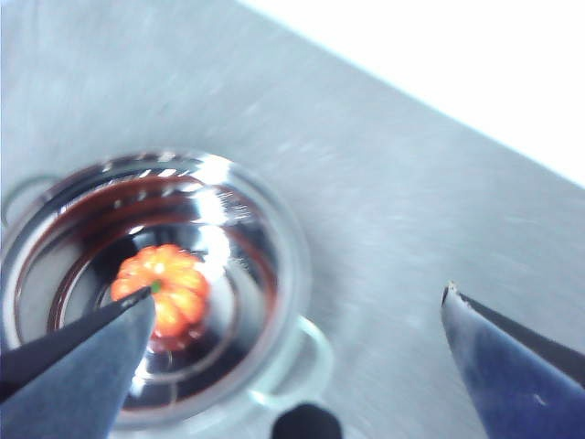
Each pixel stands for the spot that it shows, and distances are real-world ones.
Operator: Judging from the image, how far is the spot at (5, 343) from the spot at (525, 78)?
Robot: 63.4 centimeters.
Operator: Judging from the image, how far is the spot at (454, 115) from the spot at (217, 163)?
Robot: 43.2 centimeters.
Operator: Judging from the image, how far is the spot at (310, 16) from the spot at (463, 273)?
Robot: 47.0 centimeters.
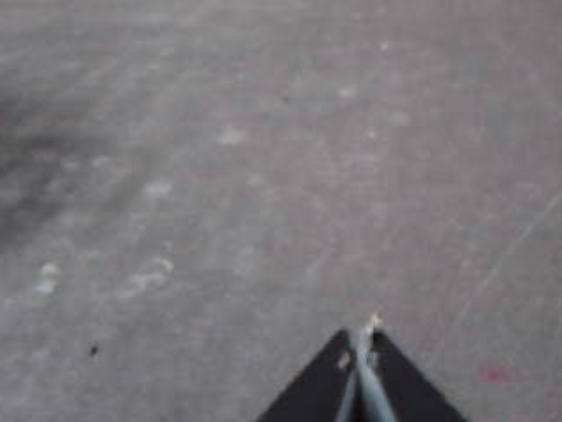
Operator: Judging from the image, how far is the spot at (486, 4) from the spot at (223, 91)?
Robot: 23.4 centimeters.
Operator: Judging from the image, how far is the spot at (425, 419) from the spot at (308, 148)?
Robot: 36.4 centimeters.
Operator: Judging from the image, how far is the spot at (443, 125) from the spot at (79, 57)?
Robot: 29.5 centimeters.
